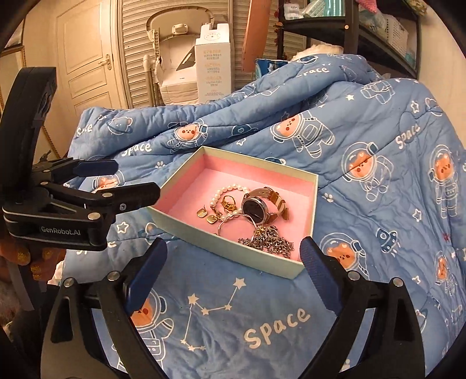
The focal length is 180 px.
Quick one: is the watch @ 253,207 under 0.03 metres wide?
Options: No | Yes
No
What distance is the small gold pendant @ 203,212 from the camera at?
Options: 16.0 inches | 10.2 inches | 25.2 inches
10.2 inches
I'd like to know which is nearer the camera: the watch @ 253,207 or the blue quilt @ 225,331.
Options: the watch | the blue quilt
the blue quilt
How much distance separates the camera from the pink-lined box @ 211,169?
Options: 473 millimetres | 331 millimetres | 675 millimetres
331 millimetres
